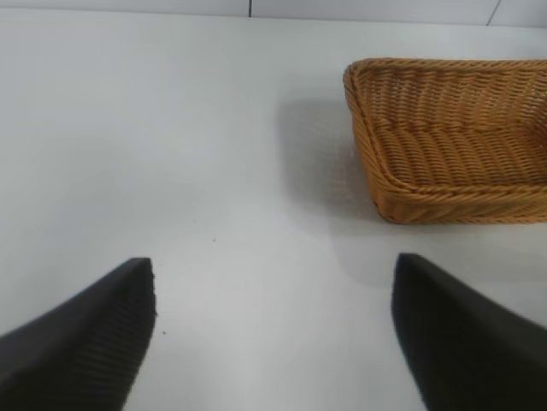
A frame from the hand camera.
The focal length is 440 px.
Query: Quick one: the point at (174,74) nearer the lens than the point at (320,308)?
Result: No
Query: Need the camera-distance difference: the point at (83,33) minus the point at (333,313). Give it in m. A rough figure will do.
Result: The point at (83,33) is farther from the camera than the point at (333,313) by 0.22 m.
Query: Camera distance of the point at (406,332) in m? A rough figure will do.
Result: Looking through the camera, the point at (406,332) is about 0.11 m away.
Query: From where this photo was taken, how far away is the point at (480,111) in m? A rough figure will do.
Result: The distance between the lens and the point at (480,111) is 0.52 m.
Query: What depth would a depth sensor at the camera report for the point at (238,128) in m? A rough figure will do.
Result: The point at (238,128) appears at a camera distance of 0.52 m.
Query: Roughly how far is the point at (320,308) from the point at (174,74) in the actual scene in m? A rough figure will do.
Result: The estimated distance from the point at (174,74) to the point at (320,308) is 0.36 m.
